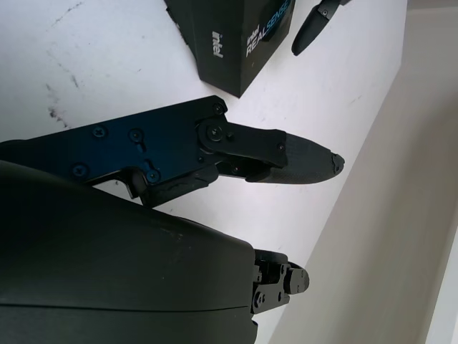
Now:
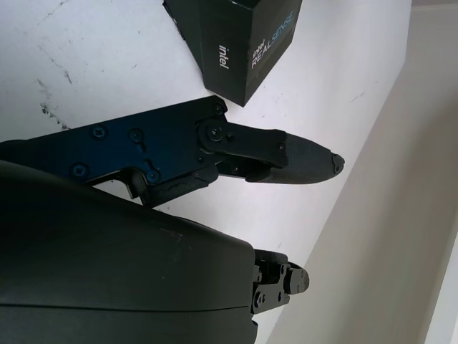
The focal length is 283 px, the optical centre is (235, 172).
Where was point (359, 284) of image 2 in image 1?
[358, 284]
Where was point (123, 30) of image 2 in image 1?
[127, 35]
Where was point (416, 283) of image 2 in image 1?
[414, 282]
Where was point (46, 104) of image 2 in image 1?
[53, 108]
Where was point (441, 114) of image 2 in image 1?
[438, 115]
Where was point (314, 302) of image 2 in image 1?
[314, 302]
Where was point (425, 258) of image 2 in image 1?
[423, 257]
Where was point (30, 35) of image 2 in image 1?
[39, 41]
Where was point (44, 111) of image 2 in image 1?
[51, 115]
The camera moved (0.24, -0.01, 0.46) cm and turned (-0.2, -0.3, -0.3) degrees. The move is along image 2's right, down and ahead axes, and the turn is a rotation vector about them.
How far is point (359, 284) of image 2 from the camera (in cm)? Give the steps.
In image 1: (358, 284)
Lens distortion: small
Without the rotation = (358, 284) rotated by (0.2, 0.3, 0.3) degrees = (359, 284)
Disparity in x = 359 - 359 = 0 px, too small to triangulate
Depth ≈ 78.9 cm
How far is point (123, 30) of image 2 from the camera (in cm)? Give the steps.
In image 1: (127, 35)
Lens distortion: small
Without the rotation = (127, 35) rotated by (0.2, 0.3, 0.3) degrees = (129, 33)
Disparity in x = 129 - 123 = 6 px, too small to triangulate
Depth ≈ 17.6 cm
